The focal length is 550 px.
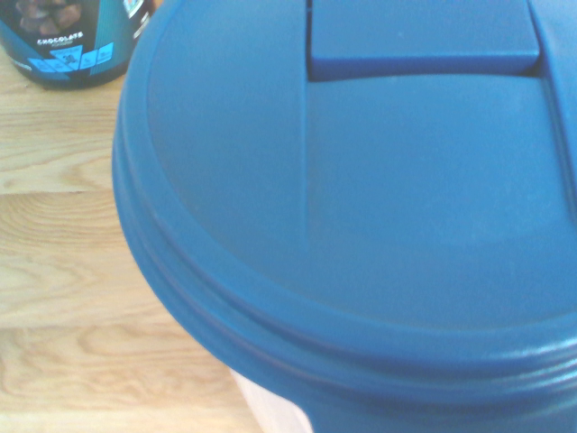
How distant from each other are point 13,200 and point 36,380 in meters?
0.133

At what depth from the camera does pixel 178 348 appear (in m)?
0.318

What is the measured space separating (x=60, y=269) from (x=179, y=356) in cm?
10.1

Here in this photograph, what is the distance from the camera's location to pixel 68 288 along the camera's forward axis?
0.344m

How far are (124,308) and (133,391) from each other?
51mm

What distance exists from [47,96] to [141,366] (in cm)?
24.0

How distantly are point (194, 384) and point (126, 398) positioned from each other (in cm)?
3.8

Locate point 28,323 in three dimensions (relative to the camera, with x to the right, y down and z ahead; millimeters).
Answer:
(-158, 68, 333)

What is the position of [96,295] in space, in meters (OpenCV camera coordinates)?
(-0.119, 0.052, 0.340)

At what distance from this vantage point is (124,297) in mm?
338

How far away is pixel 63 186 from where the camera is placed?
0.386 m

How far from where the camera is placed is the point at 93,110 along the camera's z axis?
0.424 meters

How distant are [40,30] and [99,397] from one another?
9.80 inches

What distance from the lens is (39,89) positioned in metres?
0.438

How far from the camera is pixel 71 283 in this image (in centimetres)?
34.5

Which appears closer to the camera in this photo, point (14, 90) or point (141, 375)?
point (141, 375)

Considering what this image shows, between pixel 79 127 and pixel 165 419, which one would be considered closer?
pixel 165 419

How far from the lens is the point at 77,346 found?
0.323 metres

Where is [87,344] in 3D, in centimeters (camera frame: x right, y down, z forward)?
(-11.8, 7.8, 32.4)

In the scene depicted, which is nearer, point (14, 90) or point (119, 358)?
point (119, 358)

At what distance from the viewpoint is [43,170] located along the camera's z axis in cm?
39.5
